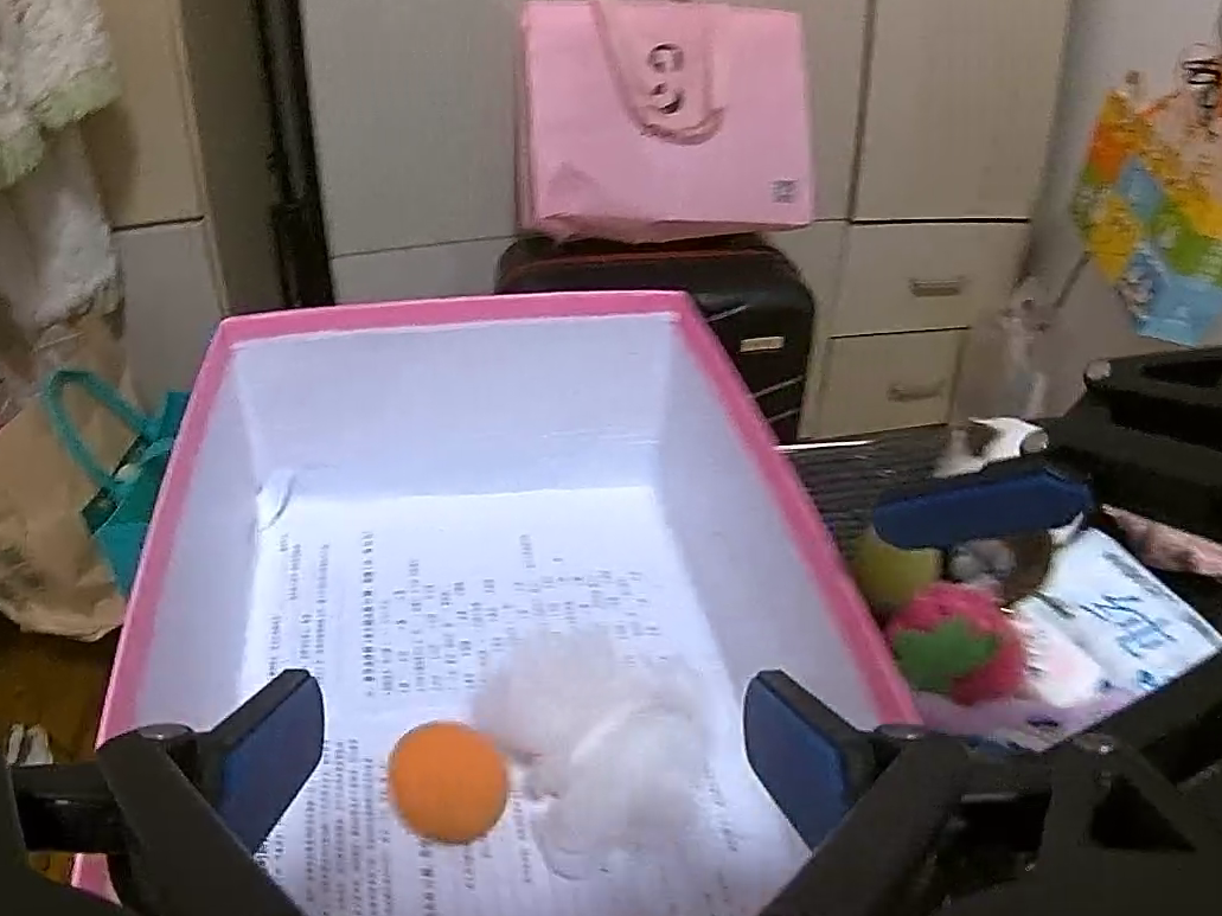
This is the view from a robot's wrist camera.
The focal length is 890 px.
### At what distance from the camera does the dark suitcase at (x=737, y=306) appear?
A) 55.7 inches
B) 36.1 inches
B

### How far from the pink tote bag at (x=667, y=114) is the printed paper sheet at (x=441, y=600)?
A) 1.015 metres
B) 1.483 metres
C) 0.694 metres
C

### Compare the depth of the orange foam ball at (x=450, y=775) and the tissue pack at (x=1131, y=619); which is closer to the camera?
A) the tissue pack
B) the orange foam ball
B

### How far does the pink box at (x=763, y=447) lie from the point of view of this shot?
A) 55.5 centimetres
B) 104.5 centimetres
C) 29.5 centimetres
C

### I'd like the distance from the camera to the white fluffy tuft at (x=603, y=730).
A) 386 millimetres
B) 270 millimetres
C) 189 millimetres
B

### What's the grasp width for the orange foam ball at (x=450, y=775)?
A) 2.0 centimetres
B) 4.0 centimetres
B

